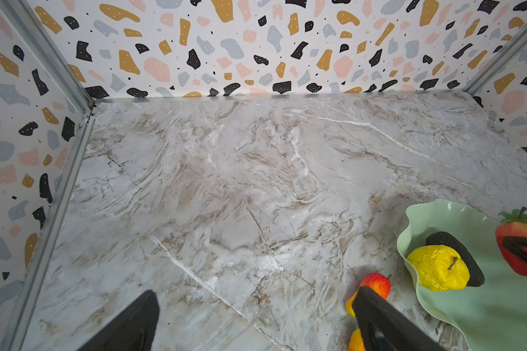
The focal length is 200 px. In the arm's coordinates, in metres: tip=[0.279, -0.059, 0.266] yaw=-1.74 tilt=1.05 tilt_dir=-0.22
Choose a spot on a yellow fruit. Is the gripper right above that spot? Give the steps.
Yellow fruit: pixel (439, 263)
Spot straight below the gripper: (240, 321)
Gap right in the picture ≈ 0.297 m
Gap up in the picture ≈ 0.065 m
Picture right, in the arm's axes = (cos(yaw), sin(yaw)) = (cos(-1.74), sin(-1.74)) = (-0.168, -0.986)
Picture up, in the arm's axes = (-sin(yaw), cos(yaw)) = (0.986, -0.168)
Move = gap right · picture right + gap up · picture up = 0.297 · (-0.168, -0.986) + 0.065 · (0.986, -0.168) = (0.014, -0.304) m
Target = tip + move = (0.279, -0.059) + (0.014, -0.304) = (0.293, -0.363) m
Length of the move = √(0.014² + (-0.304)²) = 0.304 m
Lined up (within 0.02 m)? 0.304 ≥ 0.02, so no
